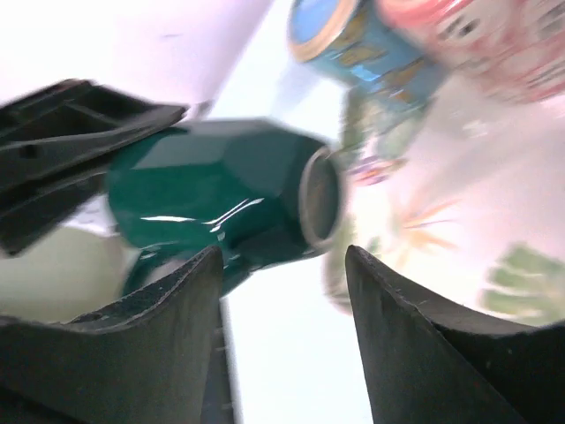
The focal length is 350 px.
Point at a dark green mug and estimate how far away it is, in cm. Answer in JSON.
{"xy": [252, 187], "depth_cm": 14.4}
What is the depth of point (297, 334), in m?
0.385
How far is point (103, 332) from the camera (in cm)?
5.9
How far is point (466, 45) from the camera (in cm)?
17.7
